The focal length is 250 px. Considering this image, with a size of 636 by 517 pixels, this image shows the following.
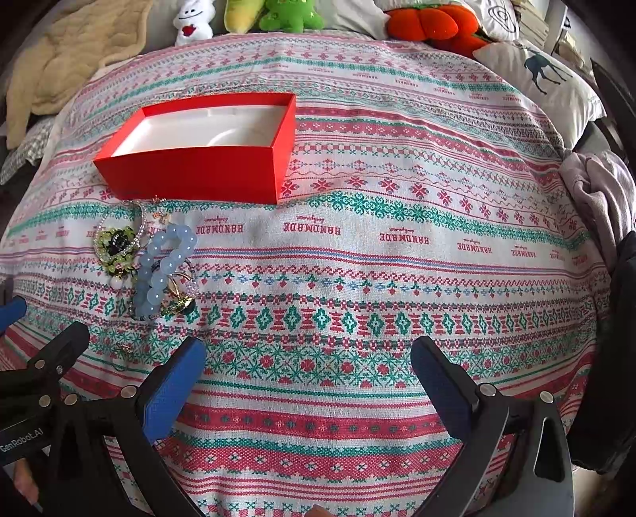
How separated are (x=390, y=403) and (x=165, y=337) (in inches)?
5.80

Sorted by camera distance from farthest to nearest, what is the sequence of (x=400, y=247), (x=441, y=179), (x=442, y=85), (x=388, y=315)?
(x=442, y=85) → (x=441, y=179) → (x=400, y=247) → (x=388, y=315)

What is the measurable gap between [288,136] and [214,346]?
0.564ft

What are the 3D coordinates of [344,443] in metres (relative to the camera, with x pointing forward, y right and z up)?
(0.111, 0.018, -0.098)

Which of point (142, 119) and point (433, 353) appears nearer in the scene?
point (433, 353)

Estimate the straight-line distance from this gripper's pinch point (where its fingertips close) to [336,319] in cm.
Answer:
2.6

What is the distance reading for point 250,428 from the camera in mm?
113

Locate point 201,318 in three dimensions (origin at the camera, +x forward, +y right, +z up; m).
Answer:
(0.152, -0.074, -0.034)

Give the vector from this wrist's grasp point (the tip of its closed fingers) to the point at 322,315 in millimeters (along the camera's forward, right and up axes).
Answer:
(20, 6, 8)

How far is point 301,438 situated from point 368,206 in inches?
6.62

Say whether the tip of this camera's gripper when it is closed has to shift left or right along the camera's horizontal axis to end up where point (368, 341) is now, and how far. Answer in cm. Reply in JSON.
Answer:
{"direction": "right", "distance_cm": 3.4}

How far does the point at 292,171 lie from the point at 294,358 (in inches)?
6.30

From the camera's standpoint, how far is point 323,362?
0.419 ft

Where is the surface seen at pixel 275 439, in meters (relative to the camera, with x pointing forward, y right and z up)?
(0.111, -0.020, -0.095)

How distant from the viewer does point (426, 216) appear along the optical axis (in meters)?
0.19

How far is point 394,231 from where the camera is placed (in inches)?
7.13

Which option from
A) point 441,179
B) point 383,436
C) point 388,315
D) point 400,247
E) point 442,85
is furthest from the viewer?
point 442,85

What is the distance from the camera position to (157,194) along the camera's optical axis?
0.610ft

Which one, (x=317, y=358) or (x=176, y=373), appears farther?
(x=317, y=358)

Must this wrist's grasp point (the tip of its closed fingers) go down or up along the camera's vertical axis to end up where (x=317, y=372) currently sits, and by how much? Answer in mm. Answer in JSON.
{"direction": "down", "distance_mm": 20}

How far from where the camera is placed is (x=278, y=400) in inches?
4.70

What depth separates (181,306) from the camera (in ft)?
0.47

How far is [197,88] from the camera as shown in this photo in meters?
0.26

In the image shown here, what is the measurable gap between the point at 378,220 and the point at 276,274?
0.292 ft

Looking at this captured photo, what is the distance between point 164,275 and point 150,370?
64 mm

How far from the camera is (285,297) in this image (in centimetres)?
15.9

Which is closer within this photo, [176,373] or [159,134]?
[176,373]
